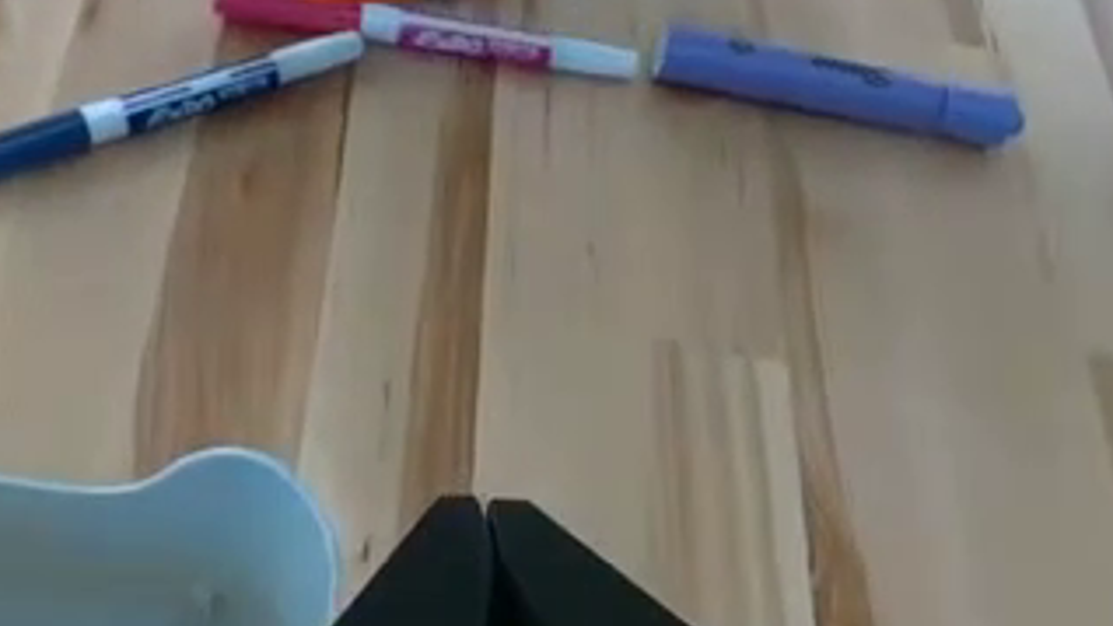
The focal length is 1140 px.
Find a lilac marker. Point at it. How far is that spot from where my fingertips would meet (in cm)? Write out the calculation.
Where the fingertips would meet: at (502, 561), depth ≈ 11.0 cm
Lilac marker: at (712, 61), depth ≈ 35.8 cm
Ahead = object depth - fingertip depth = 35.8 - 11.0 = 24.8 cm
Right of the fingertips ≈ 9.0 cm
Down from the fingertips ≈ -11.5 cm
Distance = sqrt(ahead^2 + right^2 + down^2) = sqrt(24.8^2 + 9.0^2 + (-11.5)^2) = 28.8 cm
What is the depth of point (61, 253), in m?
0.307
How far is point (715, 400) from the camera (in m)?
0.310
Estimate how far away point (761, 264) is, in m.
0.336
